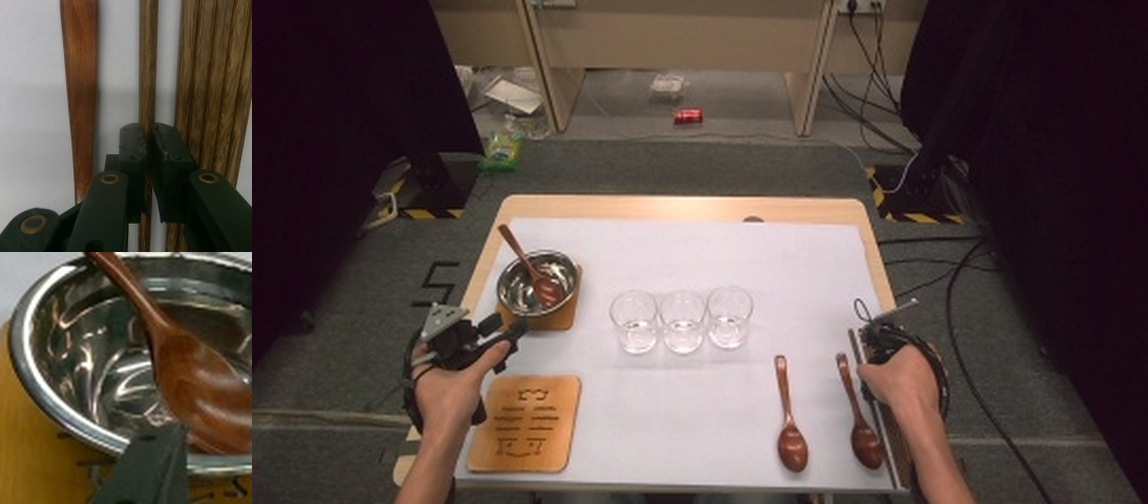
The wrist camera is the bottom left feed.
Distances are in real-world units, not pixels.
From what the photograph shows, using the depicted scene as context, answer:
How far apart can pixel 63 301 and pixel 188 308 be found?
5.9cm

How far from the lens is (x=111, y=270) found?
0.771ft

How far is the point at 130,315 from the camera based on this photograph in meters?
0.25

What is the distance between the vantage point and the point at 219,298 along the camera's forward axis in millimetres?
254

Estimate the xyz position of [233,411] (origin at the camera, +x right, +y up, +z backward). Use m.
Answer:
(0.045, -0.014, -0.216)

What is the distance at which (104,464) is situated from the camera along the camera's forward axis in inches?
8.59

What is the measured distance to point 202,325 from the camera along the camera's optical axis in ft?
0.83

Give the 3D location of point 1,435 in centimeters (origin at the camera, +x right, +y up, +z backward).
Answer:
(-4.9, -2.4, -22.9)

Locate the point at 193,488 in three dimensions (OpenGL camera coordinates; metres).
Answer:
(0.027, -0.045, -0.209)

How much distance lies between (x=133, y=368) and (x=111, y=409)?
25mm

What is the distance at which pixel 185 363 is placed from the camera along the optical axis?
22.7 centimetres

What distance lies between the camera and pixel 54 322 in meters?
0.23

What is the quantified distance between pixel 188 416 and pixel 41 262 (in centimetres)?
16.1

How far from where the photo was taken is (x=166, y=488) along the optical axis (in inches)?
3.20

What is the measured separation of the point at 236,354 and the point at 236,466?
0.335ft

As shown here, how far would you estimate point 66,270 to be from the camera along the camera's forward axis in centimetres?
23.4

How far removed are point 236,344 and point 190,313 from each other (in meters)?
0.03
